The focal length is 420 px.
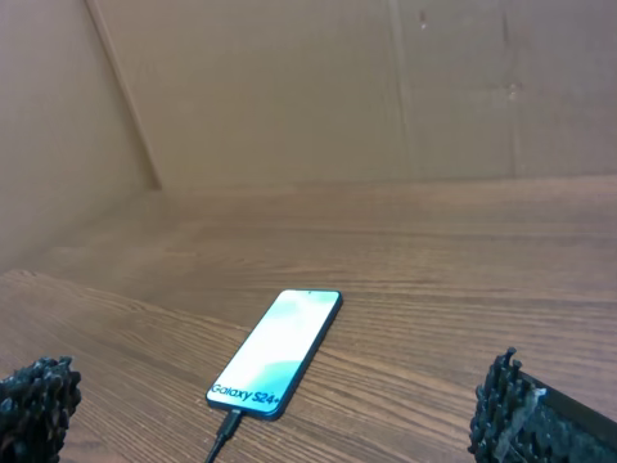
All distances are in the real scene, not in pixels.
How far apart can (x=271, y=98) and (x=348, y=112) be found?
15.5 centimetres

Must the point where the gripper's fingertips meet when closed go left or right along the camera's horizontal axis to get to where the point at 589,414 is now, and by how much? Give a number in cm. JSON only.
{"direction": "right", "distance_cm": 5.2}

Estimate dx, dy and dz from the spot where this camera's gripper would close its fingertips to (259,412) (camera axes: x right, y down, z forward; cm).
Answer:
(-3.3, 10.7, 23.1)

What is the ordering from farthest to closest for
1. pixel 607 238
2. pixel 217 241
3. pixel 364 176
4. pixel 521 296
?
1. pixel 364 176
2. pixel 217 241
3. pixel 607 238
4. pixel 521 296

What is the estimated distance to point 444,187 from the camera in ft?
2.03

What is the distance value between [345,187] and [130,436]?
506 mm

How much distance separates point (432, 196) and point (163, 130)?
658mm

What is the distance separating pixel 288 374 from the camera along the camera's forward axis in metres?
0.35

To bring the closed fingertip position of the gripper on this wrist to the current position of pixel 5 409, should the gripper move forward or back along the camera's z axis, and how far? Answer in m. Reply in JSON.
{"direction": "back", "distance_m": 0.027}

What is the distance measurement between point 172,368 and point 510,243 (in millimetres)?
372

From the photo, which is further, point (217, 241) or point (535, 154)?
point (217, 241)

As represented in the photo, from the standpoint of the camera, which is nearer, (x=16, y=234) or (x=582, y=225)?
(x=582, y=225)

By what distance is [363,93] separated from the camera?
0.65 metres

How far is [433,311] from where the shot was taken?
388 mm

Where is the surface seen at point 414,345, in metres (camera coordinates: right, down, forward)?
(0.089, 0.096, 0.357)

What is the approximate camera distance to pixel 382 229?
21.91 inches

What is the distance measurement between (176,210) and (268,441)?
0.67 metres

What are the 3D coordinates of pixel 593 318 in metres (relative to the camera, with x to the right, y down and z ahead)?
(0.220, 0.067, 0.335)

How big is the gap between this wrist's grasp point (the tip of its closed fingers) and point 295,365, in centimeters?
27.6

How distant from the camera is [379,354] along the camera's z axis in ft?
1.18

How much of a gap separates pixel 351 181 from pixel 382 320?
0.39 meters

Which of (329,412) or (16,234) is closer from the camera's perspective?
(329,412)

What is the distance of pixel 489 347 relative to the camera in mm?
335

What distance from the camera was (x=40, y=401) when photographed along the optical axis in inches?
3.06

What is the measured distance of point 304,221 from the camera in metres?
0.65

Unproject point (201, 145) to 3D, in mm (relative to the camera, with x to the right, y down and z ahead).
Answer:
(-239, -191, 915)

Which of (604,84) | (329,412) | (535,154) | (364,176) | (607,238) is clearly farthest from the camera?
(364,176)
